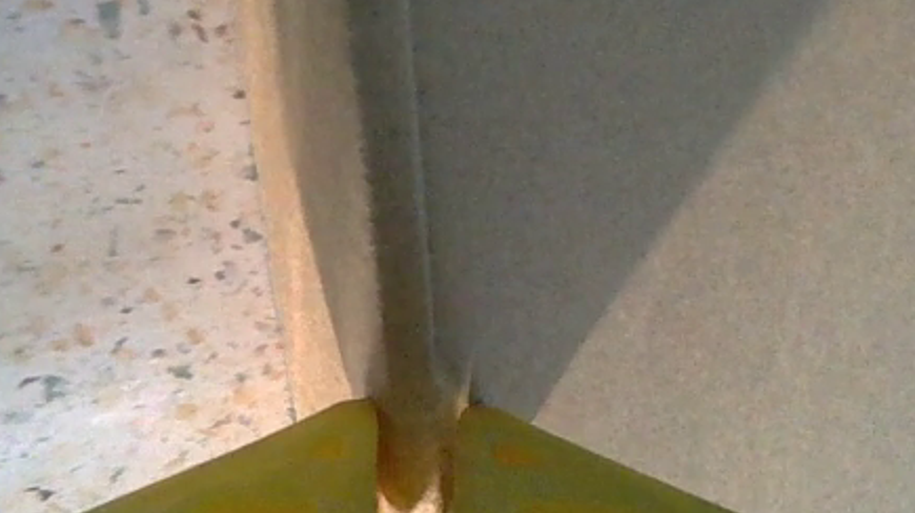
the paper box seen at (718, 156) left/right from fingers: right: 4 cm
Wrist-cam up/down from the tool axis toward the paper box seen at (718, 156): up
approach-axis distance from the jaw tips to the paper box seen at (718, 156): 2 cm
